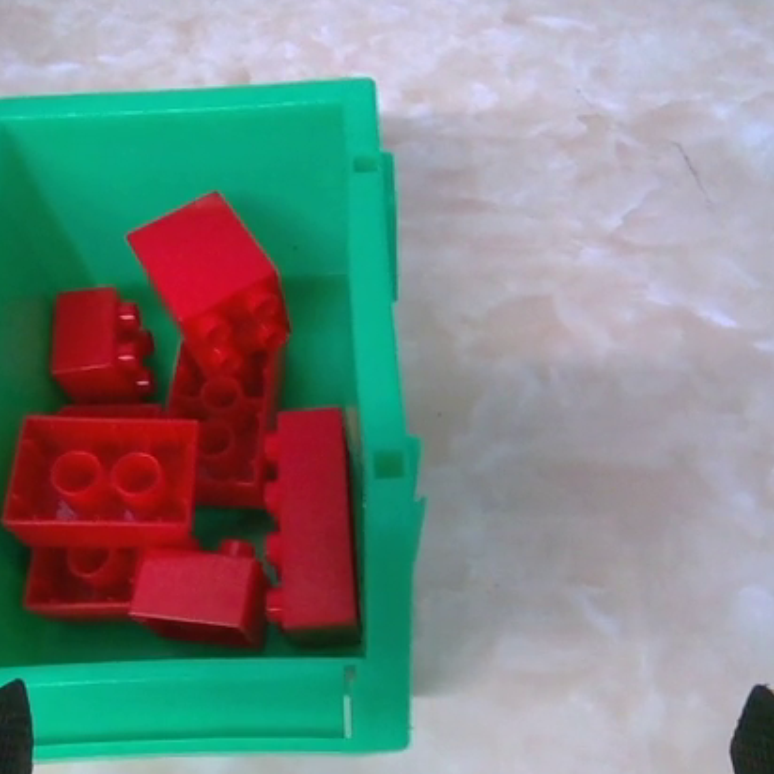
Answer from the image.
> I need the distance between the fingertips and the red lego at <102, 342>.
roughly 17.6 centimeters
